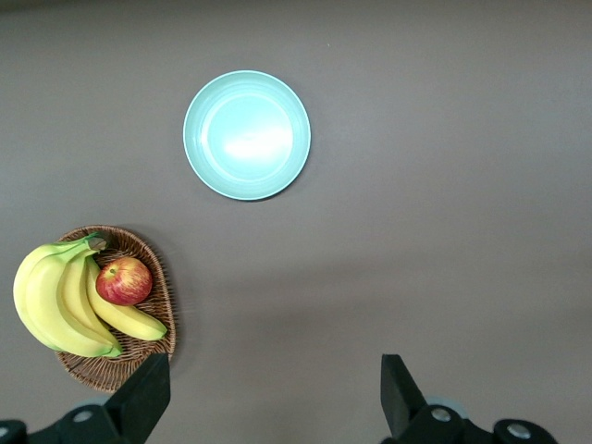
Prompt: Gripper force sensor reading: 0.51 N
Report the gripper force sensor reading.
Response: The gripper force sensor reads 0.51 N.

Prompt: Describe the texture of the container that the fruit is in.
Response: It has a woven, wicker-like texture.

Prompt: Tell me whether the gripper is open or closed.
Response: It is open.

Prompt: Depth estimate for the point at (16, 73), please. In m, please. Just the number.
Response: 0.573

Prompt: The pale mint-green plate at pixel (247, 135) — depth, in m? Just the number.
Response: 0.573

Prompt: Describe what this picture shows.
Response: A basket holding bananas and a red-and-yellow apple sits on a plain grey surface near an empty light turquoise plate, with two black gripper fingers at the bottom edge.

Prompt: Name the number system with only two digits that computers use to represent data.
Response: Binary

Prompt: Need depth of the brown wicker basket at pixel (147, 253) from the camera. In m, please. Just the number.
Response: 0.565

